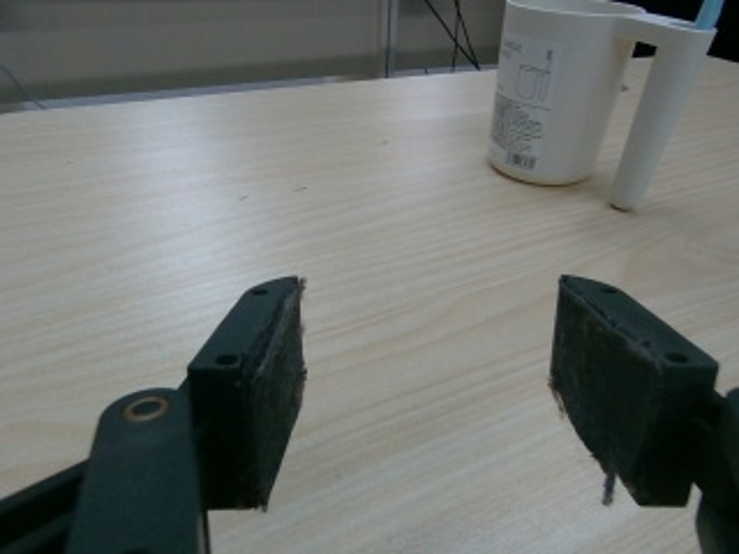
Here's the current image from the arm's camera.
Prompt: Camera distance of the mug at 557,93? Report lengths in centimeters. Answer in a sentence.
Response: The picture puts the mug at 557,93 at a depth of 26.7 centimeters.

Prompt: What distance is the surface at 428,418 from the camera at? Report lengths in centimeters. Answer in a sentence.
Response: Measured from the camera, the surface at 428,418 is 16.0 centimeters away.

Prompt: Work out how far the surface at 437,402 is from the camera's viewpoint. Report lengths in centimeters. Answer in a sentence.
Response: Relative to the camera, the surface at 437,402 sits at a depth of 16.5 centimeters.

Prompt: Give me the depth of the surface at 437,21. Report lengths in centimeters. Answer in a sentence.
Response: The distance from the camera to the surface at 437,21 is 157.8 centimeters.

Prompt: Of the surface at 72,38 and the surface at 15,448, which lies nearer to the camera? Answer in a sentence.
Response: Measured from the camera, the closer of the surface at 72,38 and the surface at 15,448 is the surface at 15,448.

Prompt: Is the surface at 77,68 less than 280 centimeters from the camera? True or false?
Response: True

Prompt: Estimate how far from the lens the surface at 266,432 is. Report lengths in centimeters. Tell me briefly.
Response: The surface at 266,432 is at a depth of 7.6 centimeters.

